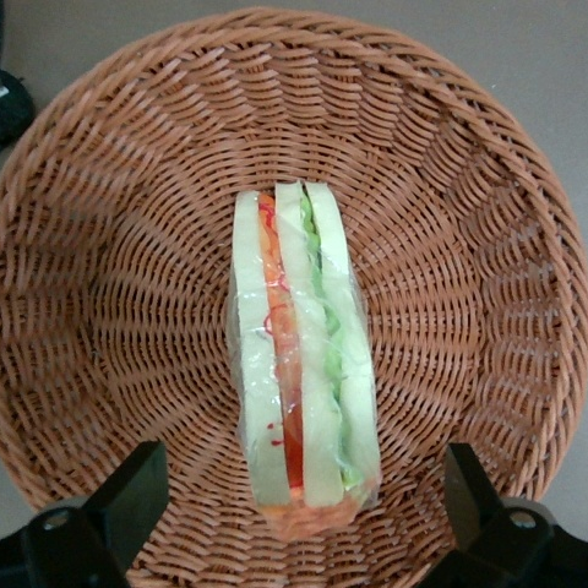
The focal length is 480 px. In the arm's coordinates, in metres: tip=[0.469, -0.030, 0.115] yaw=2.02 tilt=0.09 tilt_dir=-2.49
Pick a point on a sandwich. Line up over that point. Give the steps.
Sandwich: at (303, 368)
Spot straight below the gripper: (309, 452)
Gap right in the image ≈ -0.004 m
Gap up in the image ≈ 0.027 m
Image right, in the arm's axes = (cos(yaw), sin(yaw)) = (cos(2.02), sin(2.02)) = (-0.434, 0.901)
Image up, in the arm's axes = (-sin(yaw), cos(yaw)) = (-0.901, -0.434)
Move = gap right × image right + gap up × image up = -0.004 × (-0.434, 0.901) + 0.027 × (-0.901, -0.434) = (-0.023, -0.015) m
Goal = tip + move = (0.469, -0.030) + (-0.023, -0.015) = (0.446, -0.045) m
Distance to move = √((-0.023)² + (-0.015)²) = 0.027 m
Lined up before moving (within 0.02 m)? 0.027 ≥ 0.02, so no
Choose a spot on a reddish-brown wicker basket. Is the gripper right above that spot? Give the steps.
Reddish-brown wicker basket: at (489, 245)
Spot straight below the gripper: (309, 452)
Gap right in the image ≈ 0.085 m
Gap up in the image ≈ 0.073 m
Image right, in the arm's axes = (cos(yaw), sin(yaw)) = (cos(2.02), sin(2.02)) = (-0.434, 0.901)
Image up, in the arm's axes = (-sin(yaw), cos(yaw)) = (-0.901, -0.434)
Move = gap right × image right + gap up × image up = 0.085 × (-0.434, 0.901) + 0.073 × (-0.901, -0.434) = (-0.103, 0.045) m
Goal = tip + move = (0.469, -0.030) + (-0.103, 0.045) = (0.366, 0.015) m
Distance to move = √((-0.103)² + 0.045²) = 0.112 m
Lined up (within 0.02 m)? 0.112 ≥ 0.02, so no
